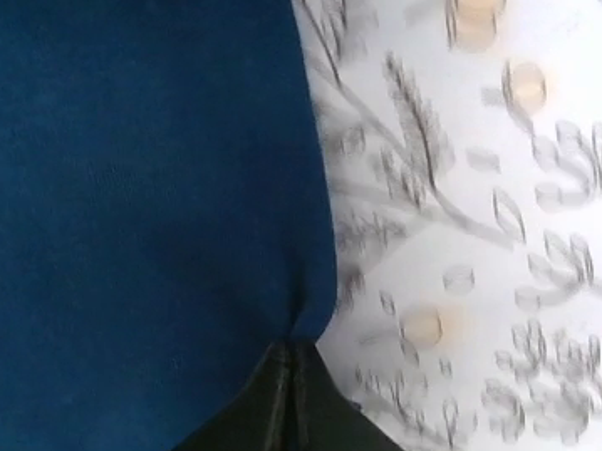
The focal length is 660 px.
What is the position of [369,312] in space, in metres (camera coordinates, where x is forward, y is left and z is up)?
(0.147, -0.015, -0.020)

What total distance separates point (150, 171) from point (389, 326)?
62mm

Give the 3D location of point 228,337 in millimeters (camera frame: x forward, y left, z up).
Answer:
(147, 16, -25)

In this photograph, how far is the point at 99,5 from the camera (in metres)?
0.124

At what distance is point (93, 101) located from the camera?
0.131m

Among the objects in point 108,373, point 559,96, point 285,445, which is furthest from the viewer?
point 108,373

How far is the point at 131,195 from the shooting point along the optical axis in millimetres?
137

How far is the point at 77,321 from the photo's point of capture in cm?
14.6

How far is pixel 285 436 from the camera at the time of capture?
0.089m

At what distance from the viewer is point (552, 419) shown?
0.151 m

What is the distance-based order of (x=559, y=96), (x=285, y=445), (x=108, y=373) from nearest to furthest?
(x=285, y=445) → (x=559, y=96) → (x=108, y=373)

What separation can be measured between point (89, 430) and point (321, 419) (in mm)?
85

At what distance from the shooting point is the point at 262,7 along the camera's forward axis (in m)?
0.125

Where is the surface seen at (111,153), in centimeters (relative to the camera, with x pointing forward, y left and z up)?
(13.5, 3.8, 1.4)

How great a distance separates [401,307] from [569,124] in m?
0.051

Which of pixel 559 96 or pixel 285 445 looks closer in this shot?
pixel 285 445

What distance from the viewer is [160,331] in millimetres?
147

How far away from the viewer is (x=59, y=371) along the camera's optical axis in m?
0.150

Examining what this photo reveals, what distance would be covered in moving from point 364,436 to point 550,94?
7.9 cm

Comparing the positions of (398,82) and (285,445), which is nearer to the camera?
(285,445)

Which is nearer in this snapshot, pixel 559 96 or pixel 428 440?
pixel 559 96

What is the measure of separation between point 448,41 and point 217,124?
0.048 meters

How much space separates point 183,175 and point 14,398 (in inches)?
2.74
